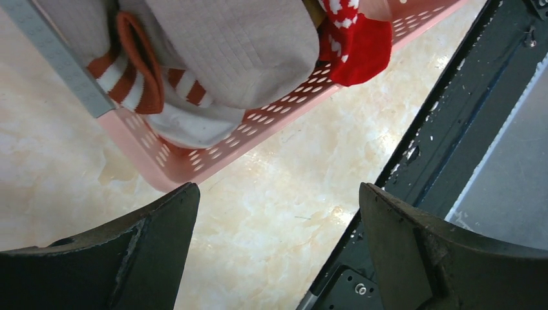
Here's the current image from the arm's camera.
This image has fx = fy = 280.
to line up with the gripper, the grey sock at pixel (x=240, y=51) should go in the frame to the right.
If the robot picked up the striped sock at pixel (x=112, y=73), it would carry it to the grey sock at pixel (x=240, y=51) by moving it to the right in the frame.
From the camera's view, the pink basket at pixel (x=194, y=161) is located, with respect to the hand, on the left.
For the striped sock at pixel (x=112, y=73) versus the pink basket at pixel (x=194, y=161) in the camera frame, the vertical direction is up.
In this shot, the vertical image direction of the grey sock at pixel (x=240, y=51) with respect to the pink basket at pixel (x=194, y=161) is up.
